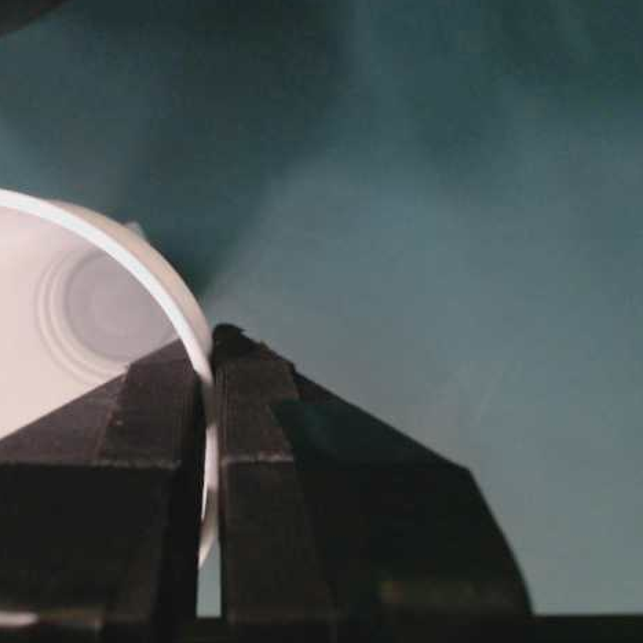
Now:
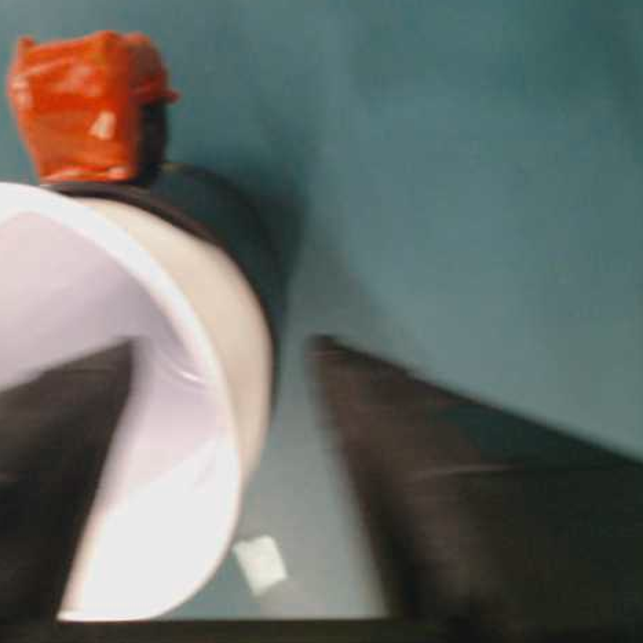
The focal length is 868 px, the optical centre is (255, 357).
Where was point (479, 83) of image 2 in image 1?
out of view
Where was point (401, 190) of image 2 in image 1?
out of view
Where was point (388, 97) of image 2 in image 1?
out of view
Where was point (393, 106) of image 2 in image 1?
out of view
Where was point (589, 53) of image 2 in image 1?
out of view
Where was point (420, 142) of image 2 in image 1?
out of view
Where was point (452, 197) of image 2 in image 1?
out of view
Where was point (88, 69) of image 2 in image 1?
out of view
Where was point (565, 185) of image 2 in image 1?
out of view
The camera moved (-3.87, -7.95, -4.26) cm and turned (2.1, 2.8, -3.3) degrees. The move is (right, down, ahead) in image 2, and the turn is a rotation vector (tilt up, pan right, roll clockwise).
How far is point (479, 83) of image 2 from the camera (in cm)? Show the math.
Match in image 1: out of view, so can't triangulate
Depth ≈ 20.8 cm
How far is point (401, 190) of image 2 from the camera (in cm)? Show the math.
Match in image 1: out of view, so can't triangulate
Depth ≈ 21.8 cm
